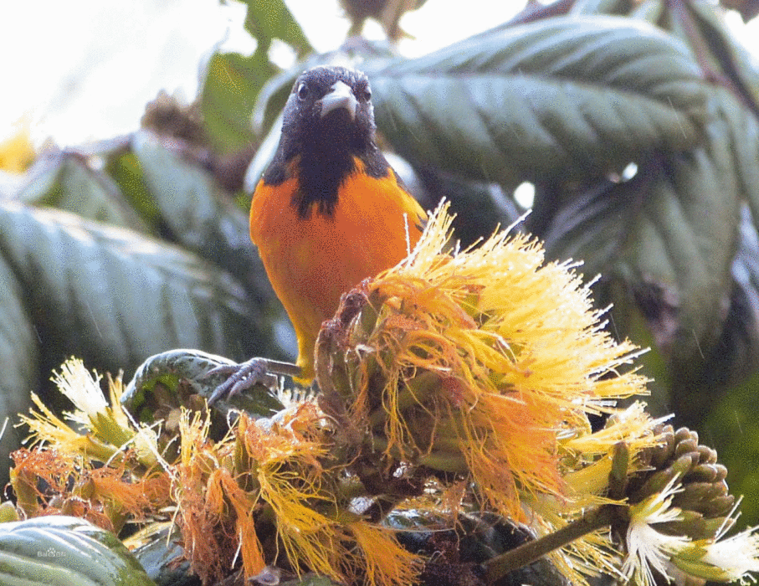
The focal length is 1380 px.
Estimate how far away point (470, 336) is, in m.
0.25
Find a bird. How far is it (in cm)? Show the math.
Location: (325, 214)
Opposite edges: (272, 382), (357, 71)
Size in pixels = √((357 − 272)² + (382 − 71)²) = 322 px
Real size ≈ 9.3 cm
Depth = focal length × real size ÷ size in pixels = 1380 × 9.3 ÷ 322 = 39.9 cm
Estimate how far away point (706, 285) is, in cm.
46.5
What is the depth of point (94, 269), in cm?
48.3
